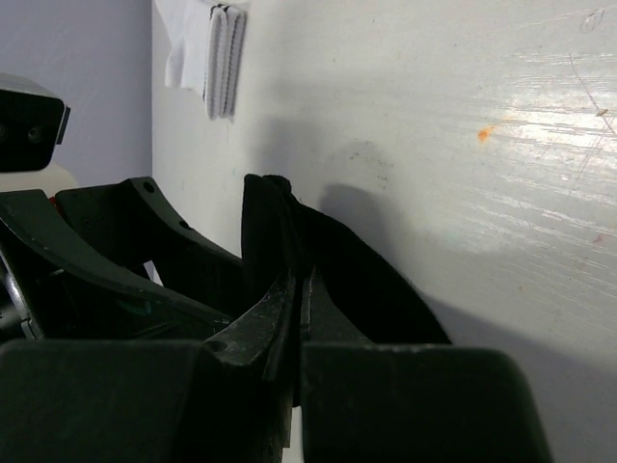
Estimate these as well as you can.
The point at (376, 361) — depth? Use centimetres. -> 3.3 centimetres
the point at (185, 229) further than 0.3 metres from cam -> No
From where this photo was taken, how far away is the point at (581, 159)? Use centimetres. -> 8.6 centimetres
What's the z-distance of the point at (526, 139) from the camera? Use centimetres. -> 9.6 centimetres
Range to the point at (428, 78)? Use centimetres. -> 12.3 centimetres
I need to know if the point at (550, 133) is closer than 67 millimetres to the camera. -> No
